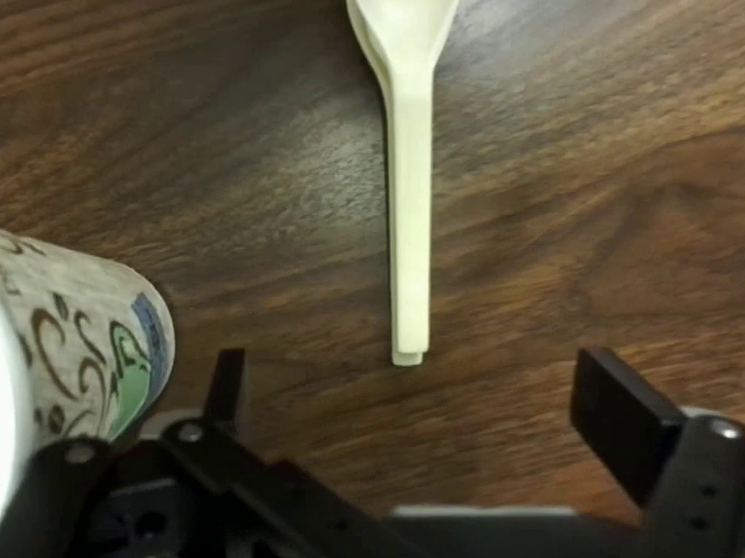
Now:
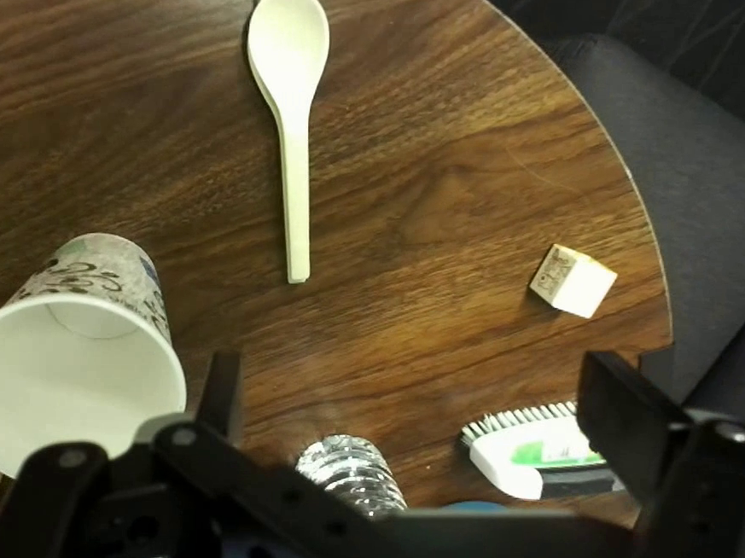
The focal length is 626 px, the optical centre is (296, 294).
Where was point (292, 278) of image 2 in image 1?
[399, 352]
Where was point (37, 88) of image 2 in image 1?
[56, 48]
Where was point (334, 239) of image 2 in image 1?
[472, 296]
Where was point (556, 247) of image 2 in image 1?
out of view
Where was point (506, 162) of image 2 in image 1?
out of view
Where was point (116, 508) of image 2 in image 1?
on the gripper
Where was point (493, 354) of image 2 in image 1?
out of view
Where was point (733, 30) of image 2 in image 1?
out of view
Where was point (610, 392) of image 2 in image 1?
on the gripper
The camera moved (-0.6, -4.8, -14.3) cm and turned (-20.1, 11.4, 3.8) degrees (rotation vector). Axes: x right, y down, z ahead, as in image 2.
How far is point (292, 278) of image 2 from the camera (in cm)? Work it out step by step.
In image 1: (399, 352)
Lens distortion: small
Without the rotation = (399, 352) rotated by (20.1, -11.4, -3.8) degrees = (270, 126)
Shift in y = 126 - 278 = -152 px
Pixels from centre = 126 - 294 = -168 px
Depth = (focal length · move down - pixels from centre · move ahead) / shift = (626 · (-4.8) - (-168) · (-14.3)) / (-152) = (-3004.8 - 2402.4) / (-152) = -5407.2 / (-152) = 35.6 cm
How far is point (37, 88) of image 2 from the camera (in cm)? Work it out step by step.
In image 1: (56, 48)
Lens distortion: small
Without the rotation = (56, 48) rotated by (20.1, -11.4, -3.8) degrees = (-223, -289)
Shift in y = -289 - 88 = -377 px
Pixels from centre = -289 - 294 = -583 px
Depth = (focal length · move down - pixels from centre · move ahead) / shift = (626 · (-4.8) - (-583) · (-14.3)) / (-377) = (-3004.8 - 8336.9) / (-377) = -11341.7 / (-377) = 30.1 cm
